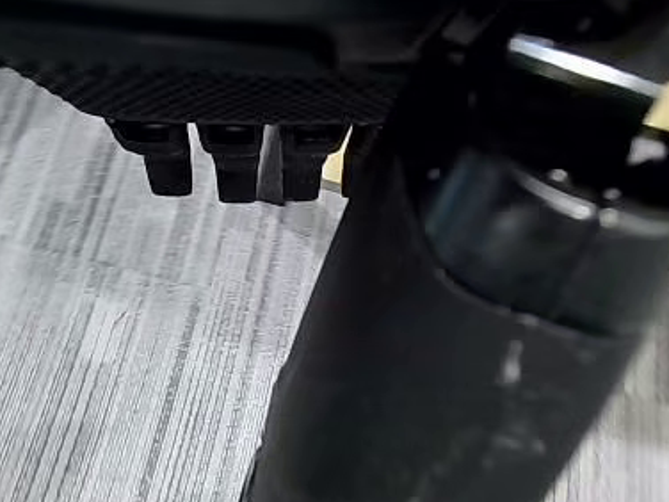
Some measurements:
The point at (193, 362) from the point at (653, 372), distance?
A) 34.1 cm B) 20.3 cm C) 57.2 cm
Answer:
C
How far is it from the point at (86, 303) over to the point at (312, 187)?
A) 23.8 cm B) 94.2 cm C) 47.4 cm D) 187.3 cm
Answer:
C
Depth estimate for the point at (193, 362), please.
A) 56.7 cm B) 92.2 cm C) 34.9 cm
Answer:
A
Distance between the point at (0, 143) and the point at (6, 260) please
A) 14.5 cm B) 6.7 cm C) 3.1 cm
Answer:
A
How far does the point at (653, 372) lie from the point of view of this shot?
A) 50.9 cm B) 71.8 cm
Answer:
B
